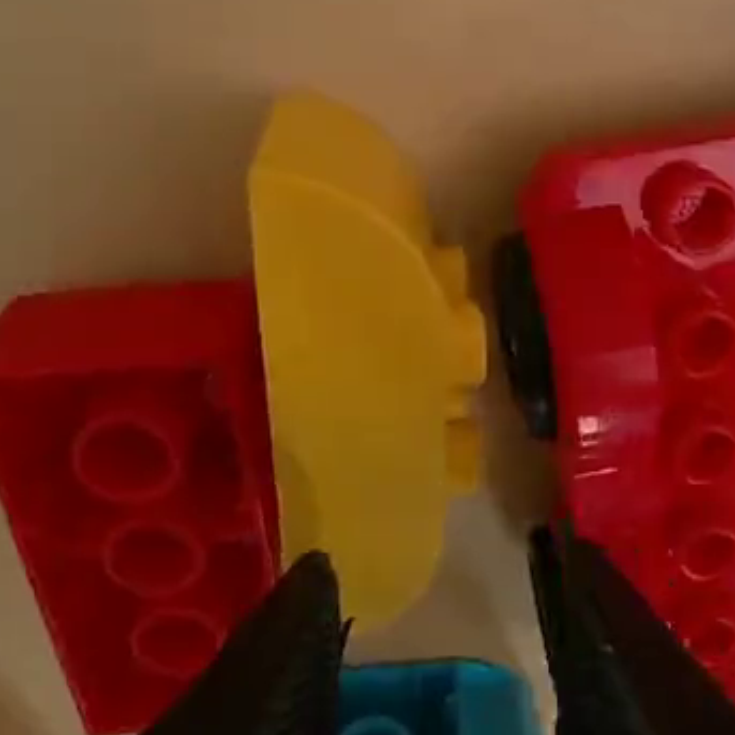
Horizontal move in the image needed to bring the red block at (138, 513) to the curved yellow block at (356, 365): right.
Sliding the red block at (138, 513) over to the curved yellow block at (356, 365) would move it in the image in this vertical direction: up.
